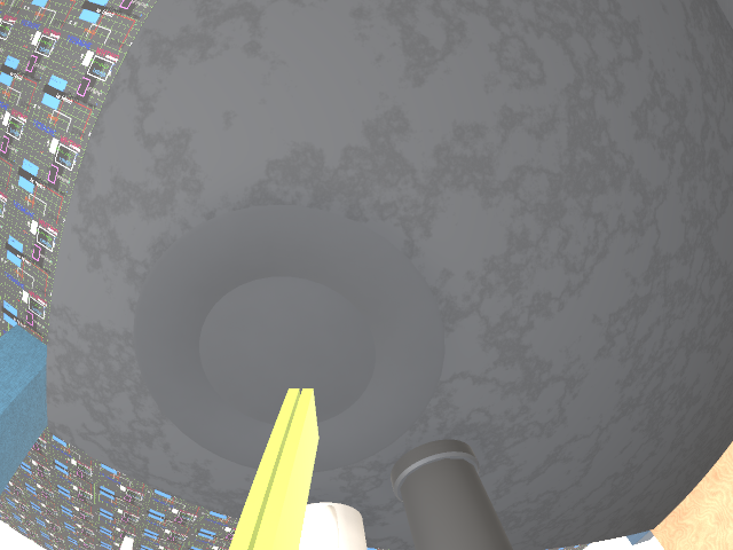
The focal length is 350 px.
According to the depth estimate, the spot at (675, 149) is 0.241 m from the camera.
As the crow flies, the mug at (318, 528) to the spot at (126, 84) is 0.414 m.
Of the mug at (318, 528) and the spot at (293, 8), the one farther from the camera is the mug at (318, 528).
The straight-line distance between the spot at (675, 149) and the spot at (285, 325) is 0.395 m.
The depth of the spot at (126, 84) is 0.174 m.
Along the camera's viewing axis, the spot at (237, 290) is 0.229 m out.
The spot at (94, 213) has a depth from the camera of 0.199 m.
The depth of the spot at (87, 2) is 0.737 m.
